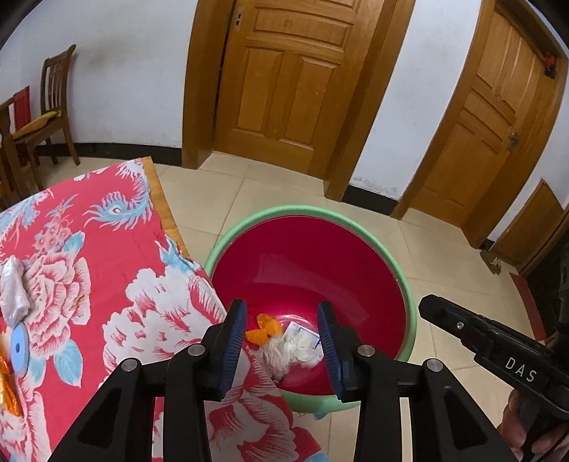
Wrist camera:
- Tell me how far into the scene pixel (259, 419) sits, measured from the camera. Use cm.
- 11.3 centimetres
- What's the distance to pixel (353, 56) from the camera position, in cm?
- 95.7 centimetres
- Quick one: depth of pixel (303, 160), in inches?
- 56.8 inches
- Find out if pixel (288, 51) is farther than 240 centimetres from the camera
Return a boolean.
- false
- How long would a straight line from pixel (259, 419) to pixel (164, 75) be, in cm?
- 140.0 centimetres
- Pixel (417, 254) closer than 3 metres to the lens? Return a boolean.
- true
